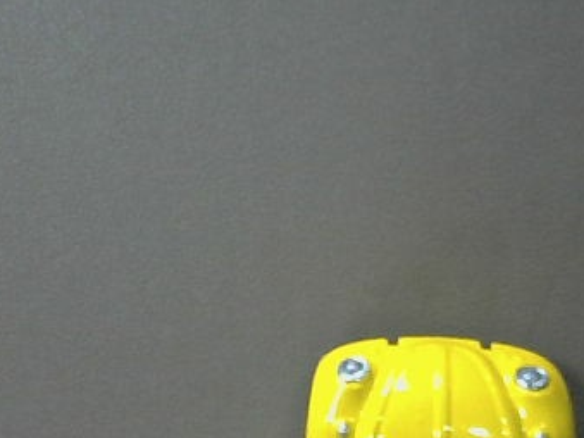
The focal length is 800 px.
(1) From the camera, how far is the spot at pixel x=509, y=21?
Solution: around 6.1 inches
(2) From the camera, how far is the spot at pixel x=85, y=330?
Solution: around 6.7 inches
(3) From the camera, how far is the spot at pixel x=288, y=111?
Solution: around 6.4 inches
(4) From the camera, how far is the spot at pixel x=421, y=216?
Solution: around 6.2 inches
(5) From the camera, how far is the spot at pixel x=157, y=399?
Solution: around 6.6 inches
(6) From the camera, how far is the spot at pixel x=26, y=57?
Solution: around 6.7 inches
